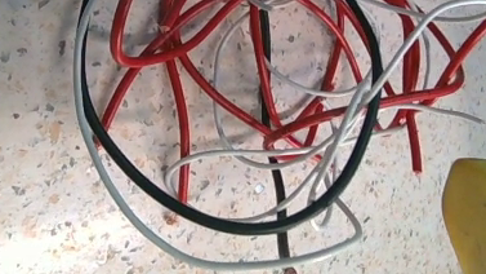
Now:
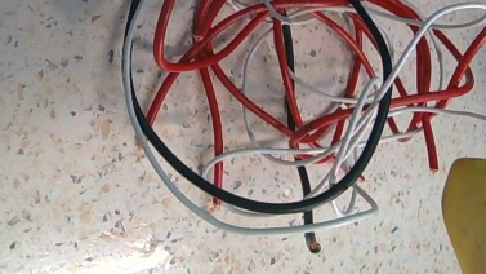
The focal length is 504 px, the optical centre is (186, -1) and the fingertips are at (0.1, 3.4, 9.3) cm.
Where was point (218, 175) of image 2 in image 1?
[184, 177]
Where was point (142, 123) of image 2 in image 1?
[94, 126]
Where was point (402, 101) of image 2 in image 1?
[389, 101]
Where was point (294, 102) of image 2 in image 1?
[270, 96]
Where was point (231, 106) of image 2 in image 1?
[200, 100]
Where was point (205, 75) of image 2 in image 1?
[172, 68]
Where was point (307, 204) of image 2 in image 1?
[282, 225]
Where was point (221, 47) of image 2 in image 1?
[190, 34]
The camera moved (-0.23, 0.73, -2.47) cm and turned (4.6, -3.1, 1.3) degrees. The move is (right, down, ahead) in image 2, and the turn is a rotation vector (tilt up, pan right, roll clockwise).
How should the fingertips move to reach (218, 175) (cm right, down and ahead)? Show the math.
Same point in image 1: (184, 177)
Lens distortion: small
Corrected for the turn = (184, 177) rotated by (-4.6, 3.1, -1.3) degrees = (216, 224)
Disparity in y = 224 − 175 = 49 px
Pixels from centre = 224 − (-1) = 225 px
Depth = (focal length × move down − pixels from centre × move ahead) ÷ disparity = (504 × 0.73 − 225 × (-2.47)) ÷ 49 = (367.92 − (-555.75)) ÷ 49 = 923.67 ÷ 49 = 18.9 cm
Right of the camera = (x − centre x) × depth ÷ focal length = (218 − 186) × 18.9 ÷ 504 = 1.2 cm
Down from the camera = (y − centre y) × depth ÷ focal length = (175 − (-1)) × 18.9 ÷ 504 = 6.6 cm
Offset = (right, down, depth) − fingertips = (1.2, 6.6, 18.9) − (0.1, 3.4, 9.3) = (1.1, 3.2, 9.6) cm
Would closing now pinch that exact spot? no
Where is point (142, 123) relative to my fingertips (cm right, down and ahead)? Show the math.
Same point in image 1: (94, 126)
Lens distortion: small
Corrected for the turn = (94, 126) rotated by (-4.6, 3.1, -1.3) degrees = (123, 171)
Disparity in y = 171 − 123 = 48 px
Pixels from centre = 171 − (-1) = 172 px
Depth = (focal length × move down − pixels from centre × move ahead) ÷ disparity = (504 × 0.73 − 172 × (-2.47)) ÷ 48 = (367.92 − (-424.84)) ÷ 48 = 792.76 ÷ 48 = 16.5 cm
Right of the camera = (x − centre x) × depth ÷ focal length = (142 − 186) × 16.5 ÷ 504 = -1.4 cm
Down from the camera = (y − centre y) × depth ÷ focal length = (123 − (-1)) × 16.5 ÷ 504 = 4.1 cm
Offset = (right, down, depth) − fingertips = (-1.4, 4.1, 16.5) − (0.1, 3.4, 9.3) = (-1.5, 0.7, 7.2) cm
Would closing now pinch that exact spot? no
